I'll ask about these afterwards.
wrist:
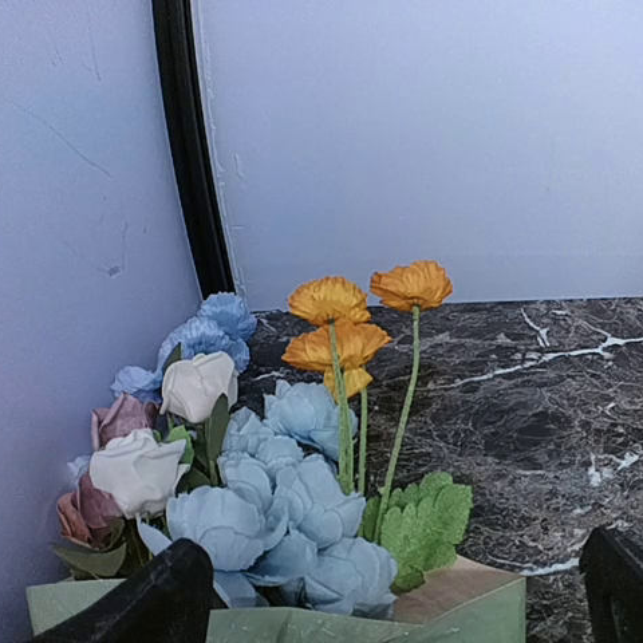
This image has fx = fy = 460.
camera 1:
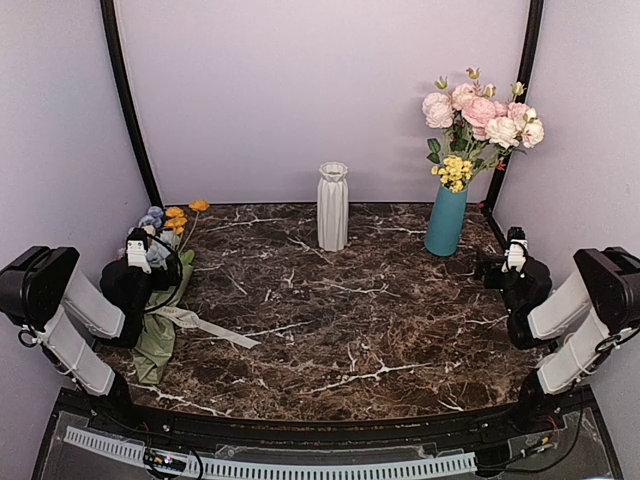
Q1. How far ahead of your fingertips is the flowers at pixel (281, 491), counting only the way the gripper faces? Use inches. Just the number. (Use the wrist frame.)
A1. 3.1

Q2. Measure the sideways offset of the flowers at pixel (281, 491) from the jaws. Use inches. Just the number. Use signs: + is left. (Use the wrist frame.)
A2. 1.9

